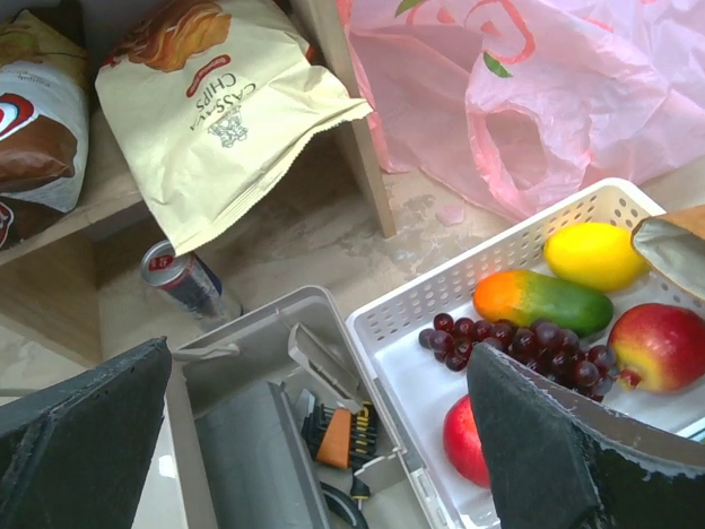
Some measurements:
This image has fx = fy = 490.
Query: what is distance of the pink grocery bag at [582, 86] to the camera
In cm, please. Just the number.
Result: 42.8
Query: Identify whichever of the surface at [562, 438] and the can at [186, 278] lies farther from the camera.
Result: can at [186, 278]
Query: At what distance from the camera does the surface at [240, 94] appear in cm? Just the number.
Result: 37.5
Query: I'm wondering how far the can at [186, 278] is from the surface at [240, 94]. In cm, please. Just the number.
Result: 18.1
Query: Report the depth value at the surface at [79, 183]. In cm, please. Just the number.
Result: 36.8
Query: Distance of the pink grocery bag at [582, 86] relative to the surface at [145, 67] in cm? Just the number.
Result: 37.9
Query: What's the distance from my viewpoint to the surface at [145, 67] in cm? Just the number.
Result: 41.0
Query: From the camera, how far is the surface at [612, 320] in cm? Just the number.
Result: 45.3
